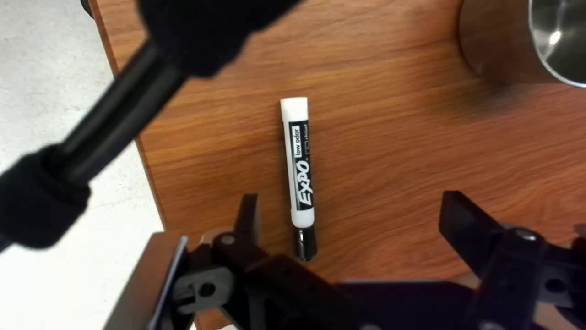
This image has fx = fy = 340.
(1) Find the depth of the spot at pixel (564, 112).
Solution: roughly 0.278 m
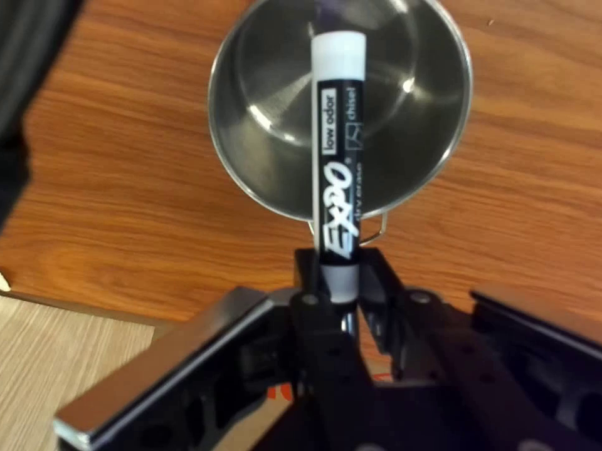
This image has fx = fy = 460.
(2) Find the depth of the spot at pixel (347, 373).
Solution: roughly 0.091 m
